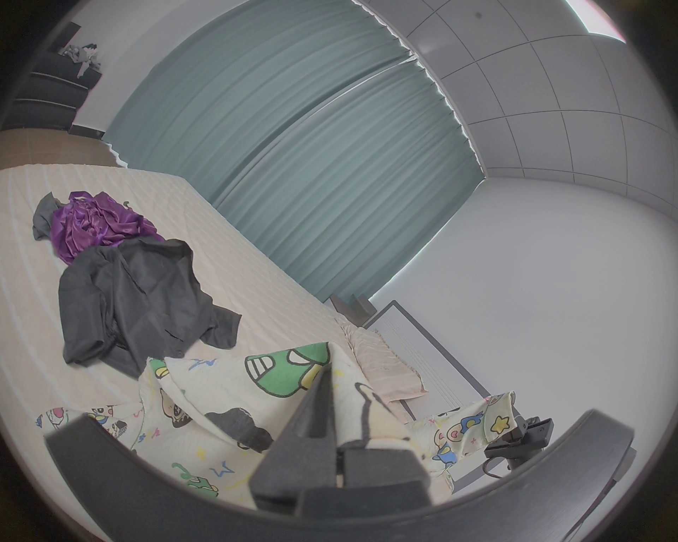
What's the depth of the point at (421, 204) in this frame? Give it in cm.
About 175.9 centimetres.

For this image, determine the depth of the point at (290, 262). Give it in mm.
About 1644 millimetres.

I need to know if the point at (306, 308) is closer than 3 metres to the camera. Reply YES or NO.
YES.

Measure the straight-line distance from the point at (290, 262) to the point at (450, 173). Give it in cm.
About 198.6 centimetres.

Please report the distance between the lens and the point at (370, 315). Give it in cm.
About 176.9 centimetres.

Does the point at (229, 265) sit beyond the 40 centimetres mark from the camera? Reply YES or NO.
YES.

